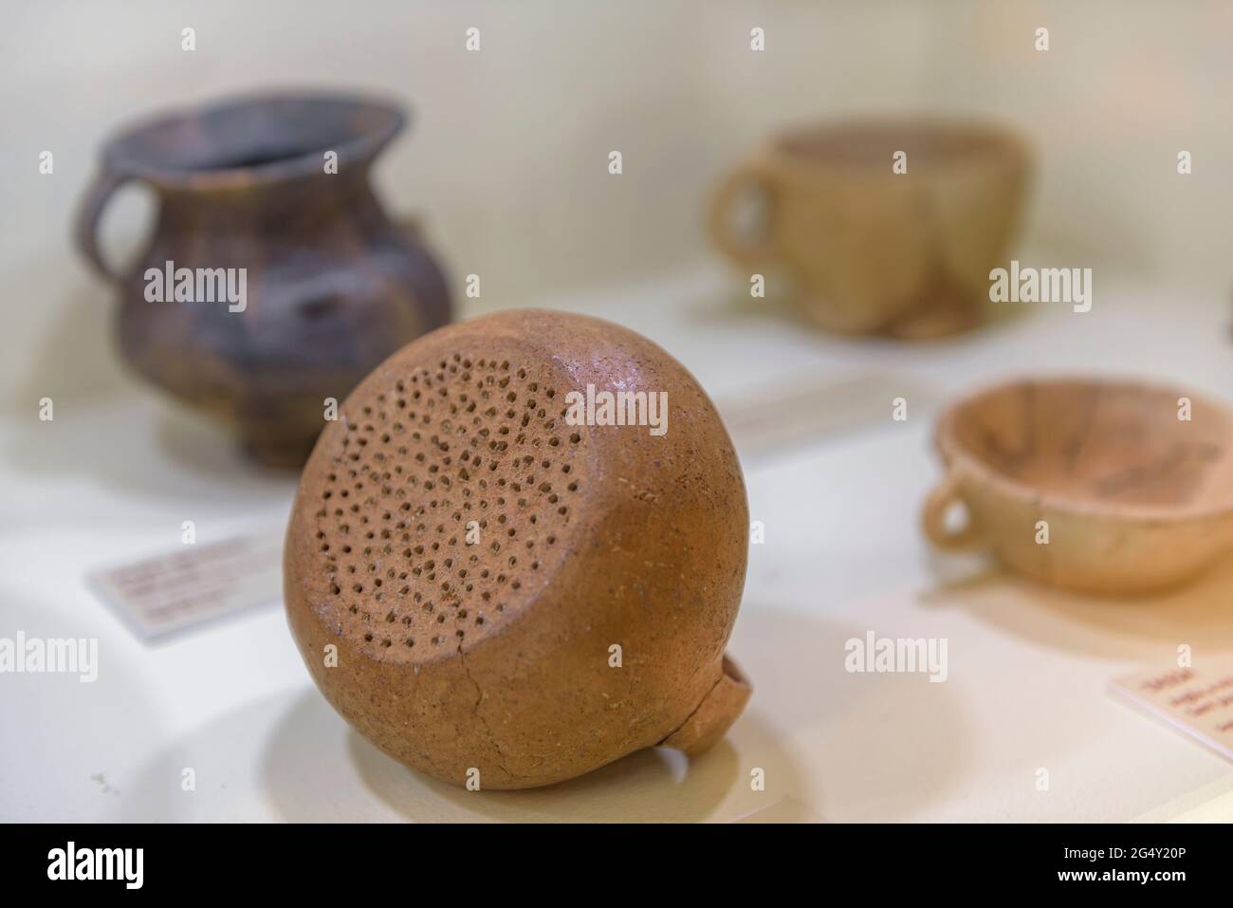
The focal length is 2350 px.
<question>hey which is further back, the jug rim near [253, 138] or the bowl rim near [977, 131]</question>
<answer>bowl rim</answer>
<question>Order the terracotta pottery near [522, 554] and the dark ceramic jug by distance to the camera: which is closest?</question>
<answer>terracotta pottery</answer>
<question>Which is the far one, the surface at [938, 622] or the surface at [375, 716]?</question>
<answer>surface at [938, 622]</answer>
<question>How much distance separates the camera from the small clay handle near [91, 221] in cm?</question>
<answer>73.9</answer>
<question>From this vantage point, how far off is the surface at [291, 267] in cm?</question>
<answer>73.7</answer>
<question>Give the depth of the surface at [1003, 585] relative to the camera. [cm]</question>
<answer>68.8</answer>
